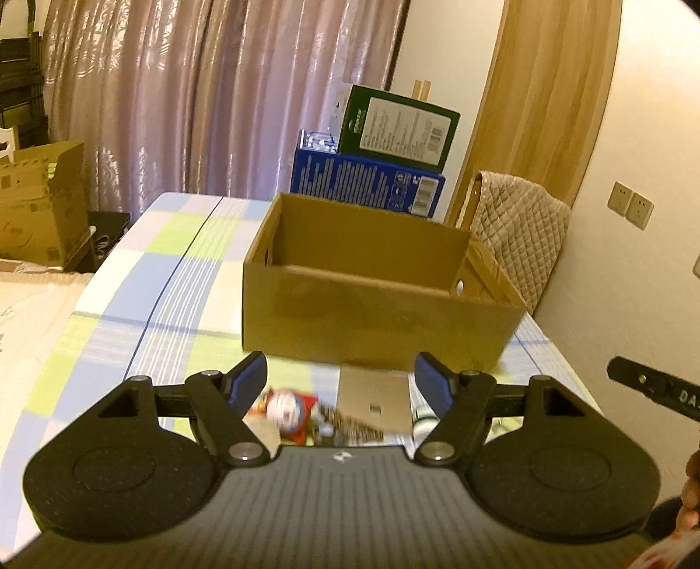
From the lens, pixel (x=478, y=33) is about 26.5 inches away.
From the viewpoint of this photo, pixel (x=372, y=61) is 51.0 inches away.
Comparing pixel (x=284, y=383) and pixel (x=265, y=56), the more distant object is pixel (x=265, y=56).
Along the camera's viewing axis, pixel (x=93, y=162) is 49.8 inches out.
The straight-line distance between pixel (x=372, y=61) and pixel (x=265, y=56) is 19.8 inches.
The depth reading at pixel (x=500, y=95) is 27.0 inches.
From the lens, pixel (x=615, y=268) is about 29.5 inches away.
